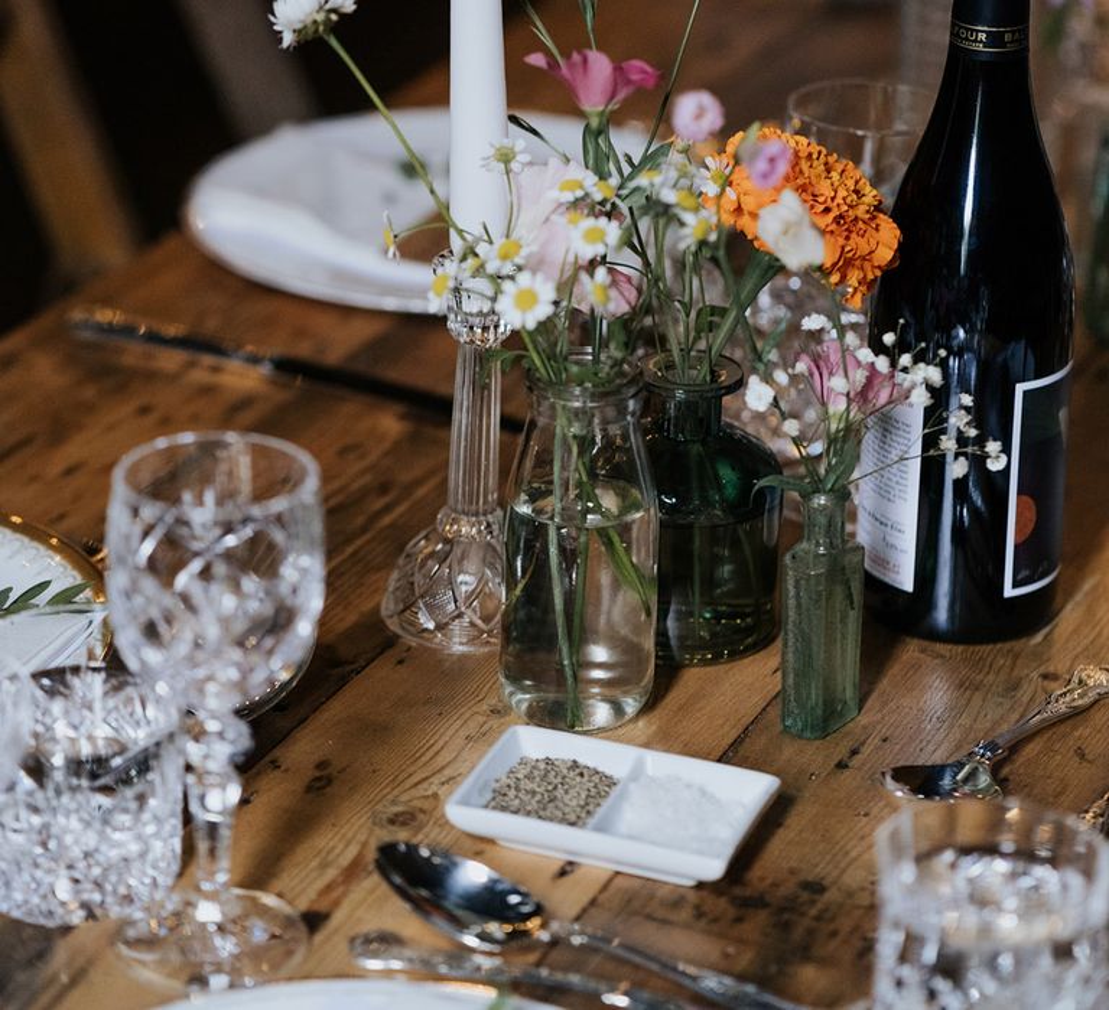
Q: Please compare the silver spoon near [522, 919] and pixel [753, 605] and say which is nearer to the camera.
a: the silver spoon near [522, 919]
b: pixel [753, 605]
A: a: the silver spoon near [522, 919]
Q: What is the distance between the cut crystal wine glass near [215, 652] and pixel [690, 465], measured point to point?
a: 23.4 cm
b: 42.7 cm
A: a: 23.4 cm
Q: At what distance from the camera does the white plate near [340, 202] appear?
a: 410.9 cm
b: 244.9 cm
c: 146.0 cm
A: c: 146.0 cm
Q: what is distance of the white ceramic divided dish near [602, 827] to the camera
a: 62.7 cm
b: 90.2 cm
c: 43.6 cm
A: b: 90.2 cm
